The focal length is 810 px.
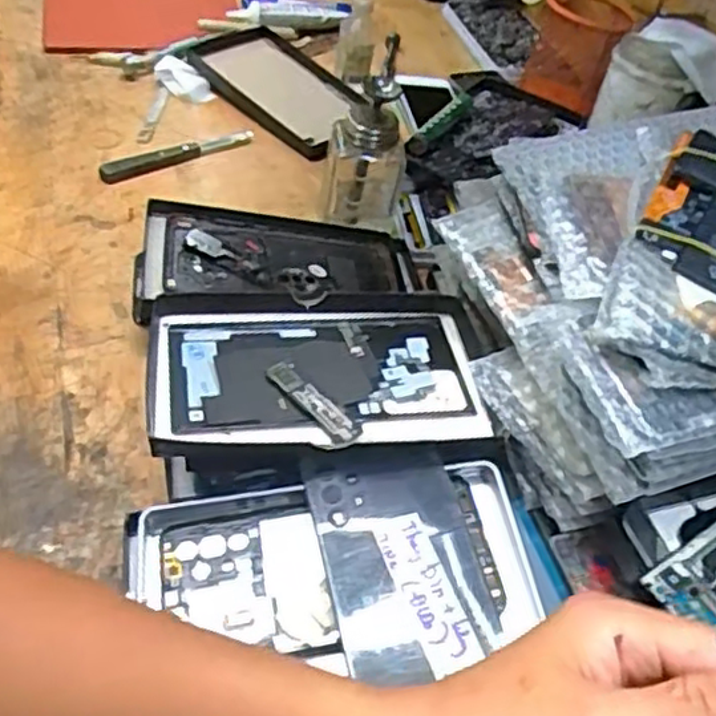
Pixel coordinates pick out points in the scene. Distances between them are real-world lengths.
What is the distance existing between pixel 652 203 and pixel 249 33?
494mm

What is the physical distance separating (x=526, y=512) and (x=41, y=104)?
50.4 cm

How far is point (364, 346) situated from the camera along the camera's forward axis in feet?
1.525

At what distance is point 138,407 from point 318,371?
0.113m

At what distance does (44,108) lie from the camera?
2.125 ft

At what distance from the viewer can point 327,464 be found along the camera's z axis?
409mm

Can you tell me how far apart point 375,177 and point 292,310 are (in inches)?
5.80

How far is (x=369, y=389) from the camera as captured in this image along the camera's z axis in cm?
43.8

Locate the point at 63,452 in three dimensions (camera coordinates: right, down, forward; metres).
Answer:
(-0.161, 0.051, 0.440)

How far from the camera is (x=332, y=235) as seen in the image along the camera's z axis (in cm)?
56.3

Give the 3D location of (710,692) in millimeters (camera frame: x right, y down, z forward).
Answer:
(107, 101, 258)

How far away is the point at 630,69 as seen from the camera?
0.643m

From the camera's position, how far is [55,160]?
608mm

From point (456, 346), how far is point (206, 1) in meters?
0.541

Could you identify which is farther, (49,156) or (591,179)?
(49,156)

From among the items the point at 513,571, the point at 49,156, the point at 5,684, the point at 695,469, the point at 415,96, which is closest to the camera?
the point at 5,684

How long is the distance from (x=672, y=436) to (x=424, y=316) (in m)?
0.171

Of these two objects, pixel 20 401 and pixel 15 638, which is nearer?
pixel 15 638

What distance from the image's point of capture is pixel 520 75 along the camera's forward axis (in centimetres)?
81.0

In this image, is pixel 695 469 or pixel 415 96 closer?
pixel 695 469

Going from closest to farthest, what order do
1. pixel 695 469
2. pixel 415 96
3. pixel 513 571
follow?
1. pixel 695 469
2. pixel 513 571
3. pixel 415 96

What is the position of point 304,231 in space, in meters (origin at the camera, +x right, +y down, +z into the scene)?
(-0.037, -0.088, 0.556)

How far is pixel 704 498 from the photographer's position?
1.303 ft
